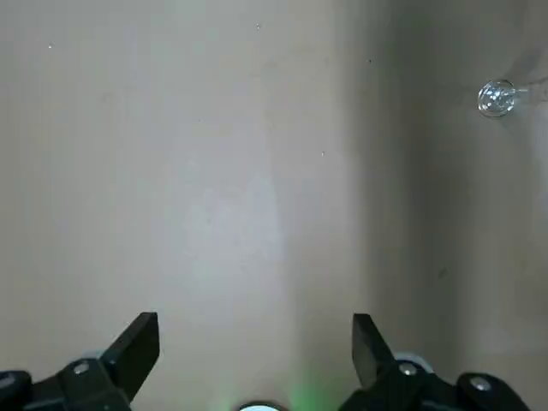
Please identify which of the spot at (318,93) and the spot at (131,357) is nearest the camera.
spot at (131,357)

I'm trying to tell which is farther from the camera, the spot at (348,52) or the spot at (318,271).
spot at (318,271)

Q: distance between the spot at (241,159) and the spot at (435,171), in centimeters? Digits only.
34

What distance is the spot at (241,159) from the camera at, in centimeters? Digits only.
59

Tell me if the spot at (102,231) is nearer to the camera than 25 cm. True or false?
False

